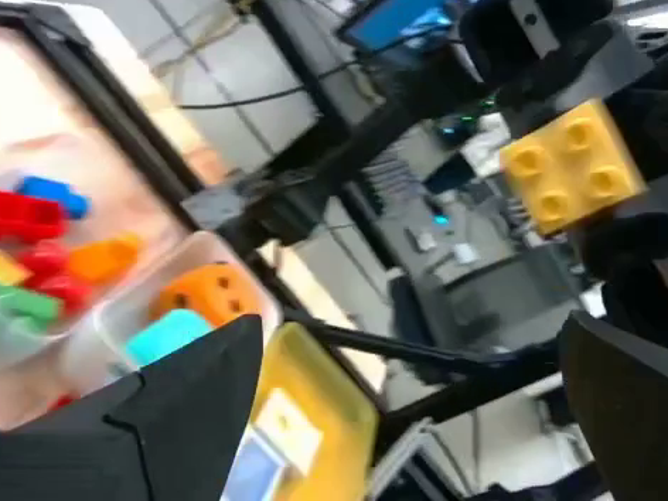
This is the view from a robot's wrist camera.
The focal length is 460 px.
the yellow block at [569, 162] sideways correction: 0.048m right
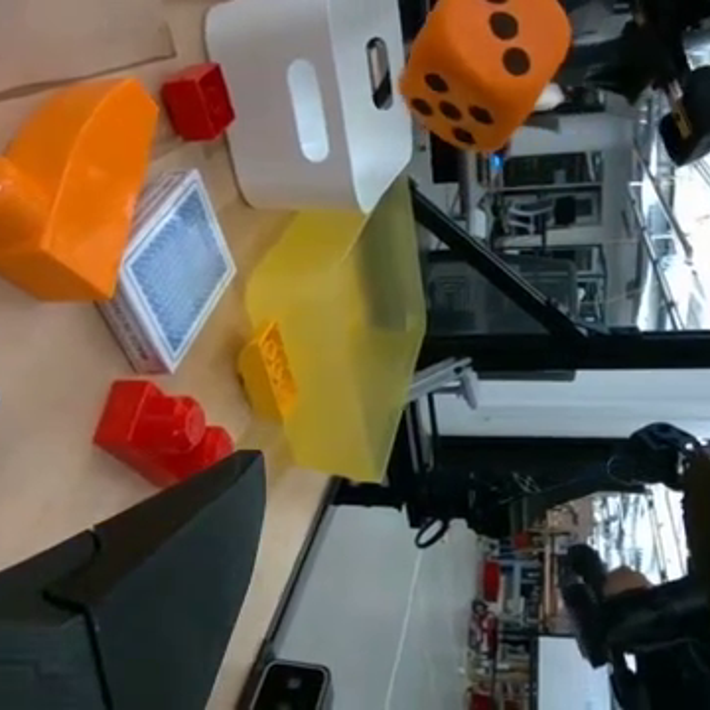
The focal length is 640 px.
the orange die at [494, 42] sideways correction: 0.034m right
